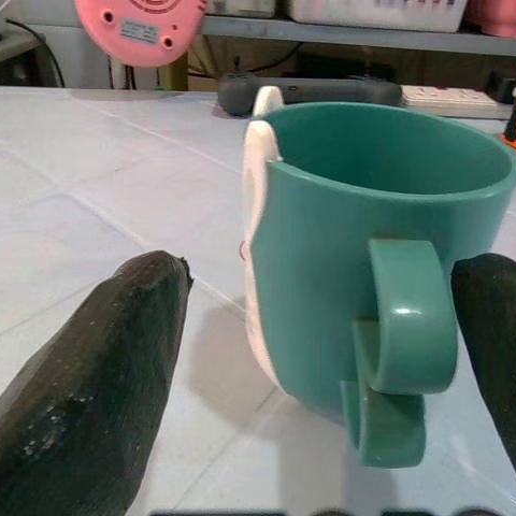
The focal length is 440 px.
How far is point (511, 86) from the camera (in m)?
0.52
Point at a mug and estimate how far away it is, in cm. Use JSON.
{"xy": [370, 196], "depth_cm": 9.9}
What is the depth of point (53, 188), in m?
0.30
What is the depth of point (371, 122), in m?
0.17
